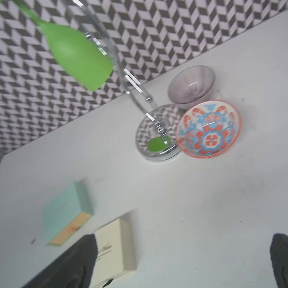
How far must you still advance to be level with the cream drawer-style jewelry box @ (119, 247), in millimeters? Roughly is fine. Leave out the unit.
124
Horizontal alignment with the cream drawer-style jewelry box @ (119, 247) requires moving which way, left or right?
left
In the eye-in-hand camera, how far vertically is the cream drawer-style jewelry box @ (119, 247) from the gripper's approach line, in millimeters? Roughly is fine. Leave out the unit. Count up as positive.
-197
